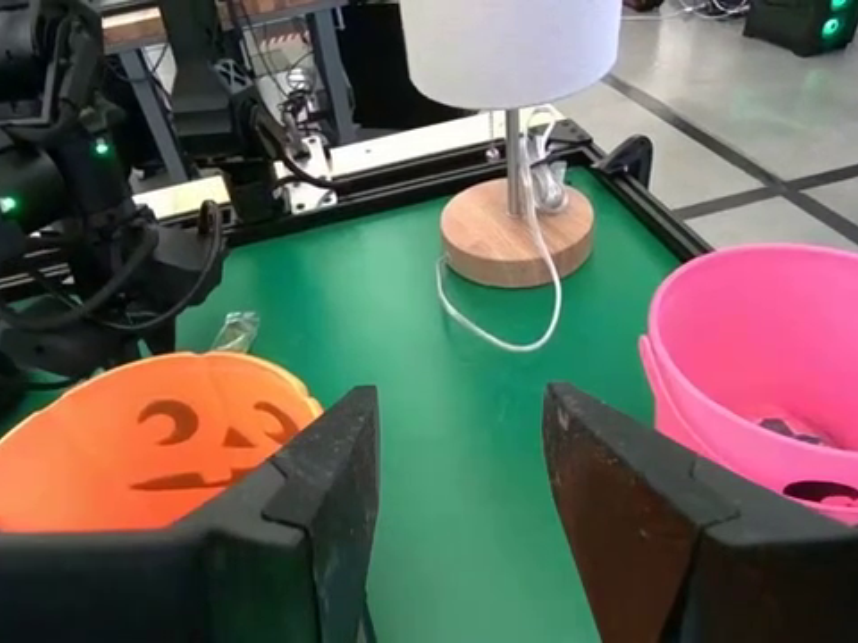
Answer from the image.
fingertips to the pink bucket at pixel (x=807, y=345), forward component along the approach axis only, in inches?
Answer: About 8.6 inches
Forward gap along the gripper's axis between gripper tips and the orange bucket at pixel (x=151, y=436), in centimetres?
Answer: About 18.5 centimetres
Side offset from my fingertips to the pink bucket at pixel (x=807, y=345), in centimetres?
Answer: 22.9 centimetres right
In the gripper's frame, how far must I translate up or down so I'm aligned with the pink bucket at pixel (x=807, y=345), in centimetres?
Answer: 7.9 centimetres down
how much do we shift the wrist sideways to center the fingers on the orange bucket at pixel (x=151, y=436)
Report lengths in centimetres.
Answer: 15.2 centimetres left
